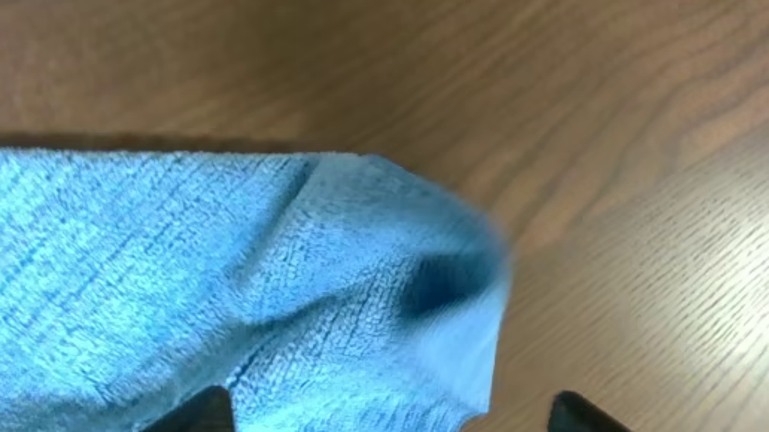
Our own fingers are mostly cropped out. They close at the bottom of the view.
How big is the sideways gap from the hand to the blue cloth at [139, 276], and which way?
The side offset from the fingertips to the blue cloth at [139, 276] works out to 9.8 cm left.
